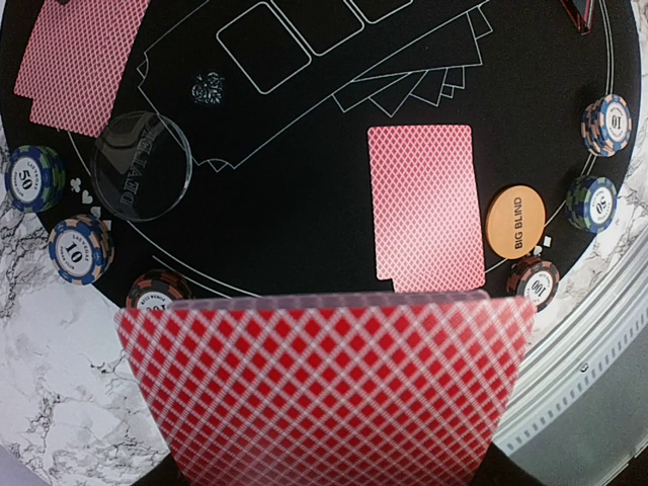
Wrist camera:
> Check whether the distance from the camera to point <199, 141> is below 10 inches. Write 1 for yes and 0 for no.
1
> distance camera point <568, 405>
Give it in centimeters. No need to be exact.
28 centimeters
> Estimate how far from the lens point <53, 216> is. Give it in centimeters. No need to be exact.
16 centimeters
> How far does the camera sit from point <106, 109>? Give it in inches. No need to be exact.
6 inches
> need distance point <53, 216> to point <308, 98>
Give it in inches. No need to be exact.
7 inches
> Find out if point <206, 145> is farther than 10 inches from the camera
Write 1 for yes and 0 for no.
0
